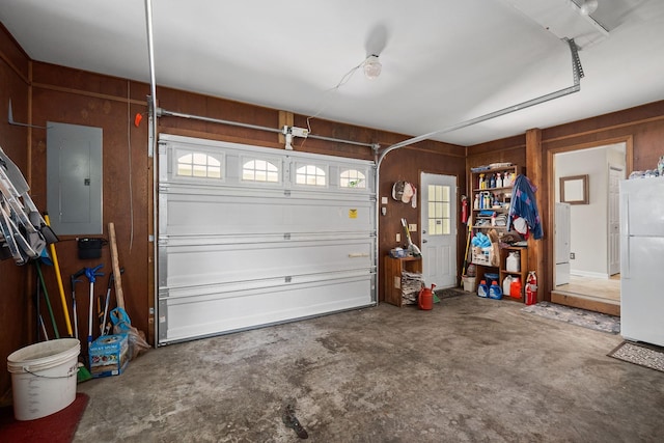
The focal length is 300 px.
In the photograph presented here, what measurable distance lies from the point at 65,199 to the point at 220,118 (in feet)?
5.74

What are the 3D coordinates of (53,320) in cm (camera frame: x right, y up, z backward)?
(-245, -87, -266)

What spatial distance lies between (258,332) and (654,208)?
451cm

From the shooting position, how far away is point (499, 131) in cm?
496

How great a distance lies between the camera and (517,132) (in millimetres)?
5035

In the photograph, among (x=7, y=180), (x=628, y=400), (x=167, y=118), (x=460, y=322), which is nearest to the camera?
(x=7, y=180)

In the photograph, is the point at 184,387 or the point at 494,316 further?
the point at 494,316

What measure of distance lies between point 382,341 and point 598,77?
11.7 ft

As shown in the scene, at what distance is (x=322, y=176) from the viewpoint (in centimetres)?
427

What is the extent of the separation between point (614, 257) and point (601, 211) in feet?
3.32

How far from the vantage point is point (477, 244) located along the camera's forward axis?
5469 millimetres

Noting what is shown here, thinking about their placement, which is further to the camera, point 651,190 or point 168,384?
point 651,190

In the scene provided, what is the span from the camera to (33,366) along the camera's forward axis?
6.72 feet

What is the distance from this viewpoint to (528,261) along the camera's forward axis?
4859mm

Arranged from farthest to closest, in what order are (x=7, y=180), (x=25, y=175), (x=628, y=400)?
(x=25, y=175), (x=628, y=400), (x=7, y=180)

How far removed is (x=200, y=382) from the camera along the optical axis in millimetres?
2537

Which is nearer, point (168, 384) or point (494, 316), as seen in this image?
point (168, 384)

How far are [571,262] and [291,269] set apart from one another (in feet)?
21.0

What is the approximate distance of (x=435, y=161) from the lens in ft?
18.3

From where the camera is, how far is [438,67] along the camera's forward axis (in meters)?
2.90

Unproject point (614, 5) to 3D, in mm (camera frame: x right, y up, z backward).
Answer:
(1907, 1455, -2037)

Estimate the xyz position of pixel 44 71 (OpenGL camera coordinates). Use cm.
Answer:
(-270, 141, -283)

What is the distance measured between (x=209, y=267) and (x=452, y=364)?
108 inches
